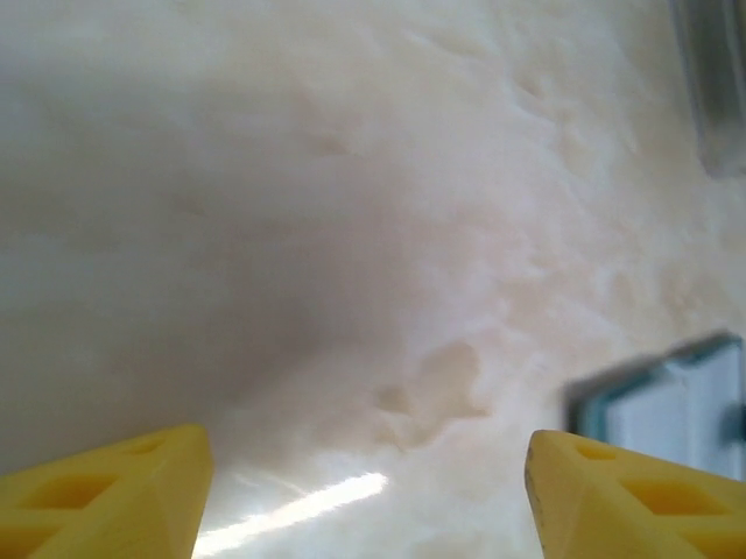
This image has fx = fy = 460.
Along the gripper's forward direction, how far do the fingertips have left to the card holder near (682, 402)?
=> about 0.092 meters
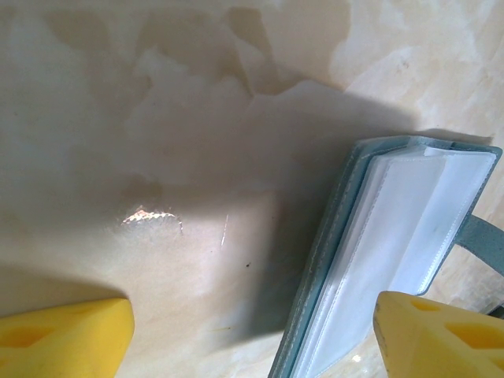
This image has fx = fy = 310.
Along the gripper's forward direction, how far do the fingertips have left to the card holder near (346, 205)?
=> about 0.013 meters
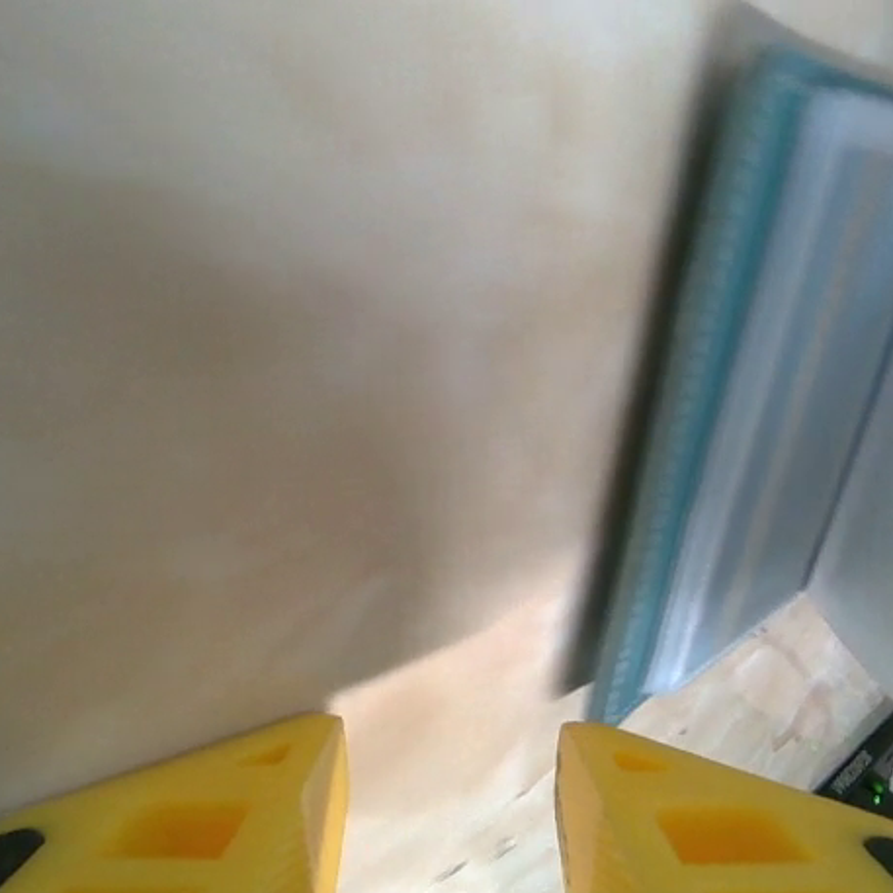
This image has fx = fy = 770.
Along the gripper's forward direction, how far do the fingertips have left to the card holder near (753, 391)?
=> about 0.037 meters
